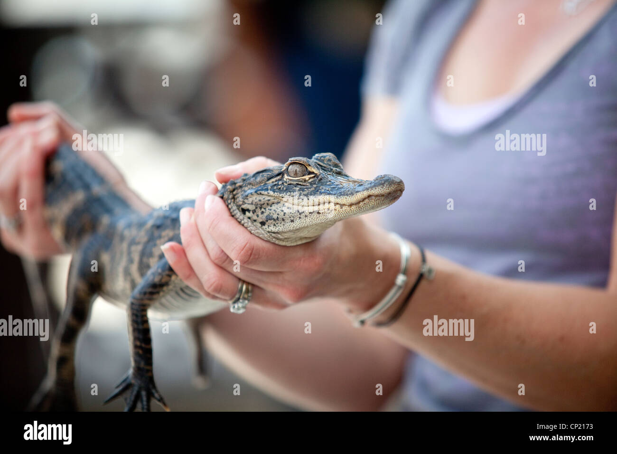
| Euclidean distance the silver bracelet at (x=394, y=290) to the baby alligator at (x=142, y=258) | 17 cm |
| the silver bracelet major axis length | 6 cm |
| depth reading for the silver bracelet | 35 cm |
